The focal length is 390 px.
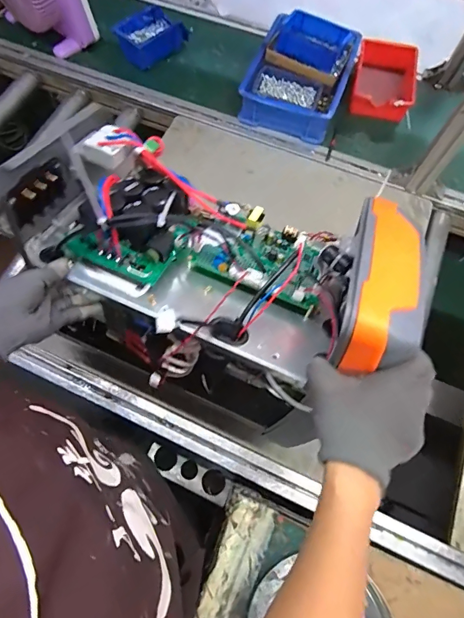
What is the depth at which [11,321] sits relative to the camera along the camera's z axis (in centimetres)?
40.1

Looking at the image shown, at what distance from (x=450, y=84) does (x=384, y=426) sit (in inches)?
37.76

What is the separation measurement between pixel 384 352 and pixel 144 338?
0.302m

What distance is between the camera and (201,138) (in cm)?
84.9

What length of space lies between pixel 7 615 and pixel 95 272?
358mm

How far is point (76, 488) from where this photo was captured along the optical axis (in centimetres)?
24.9

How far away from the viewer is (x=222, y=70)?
0.943m

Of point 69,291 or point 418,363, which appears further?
point 69,291

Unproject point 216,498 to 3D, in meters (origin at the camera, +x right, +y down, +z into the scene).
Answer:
(-0.028, 0.313, 0.673)

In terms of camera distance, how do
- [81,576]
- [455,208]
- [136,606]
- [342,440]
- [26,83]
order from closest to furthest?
[81,576]
[136,606]
[342,440]
[455,208]
[26,83]

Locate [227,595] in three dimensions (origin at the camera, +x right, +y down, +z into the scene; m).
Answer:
(-0.008, 0.396, 0.574)

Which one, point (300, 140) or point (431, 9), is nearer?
point (300, 140)

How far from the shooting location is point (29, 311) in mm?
417

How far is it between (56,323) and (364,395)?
1.145 feet

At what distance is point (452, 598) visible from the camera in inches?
22.86

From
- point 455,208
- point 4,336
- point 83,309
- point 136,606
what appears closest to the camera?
point 136,606

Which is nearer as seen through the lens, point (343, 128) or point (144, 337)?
point (144, 337)

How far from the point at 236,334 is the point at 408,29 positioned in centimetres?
109.9

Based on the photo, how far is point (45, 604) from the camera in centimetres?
19.2

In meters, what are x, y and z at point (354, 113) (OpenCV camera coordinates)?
(0.283, -0.456, 0.882)

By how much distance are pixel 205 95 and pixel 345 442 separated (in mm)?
876

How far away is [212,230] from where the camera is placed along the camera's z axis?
500mm

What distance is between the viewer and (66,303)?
0.475 meters
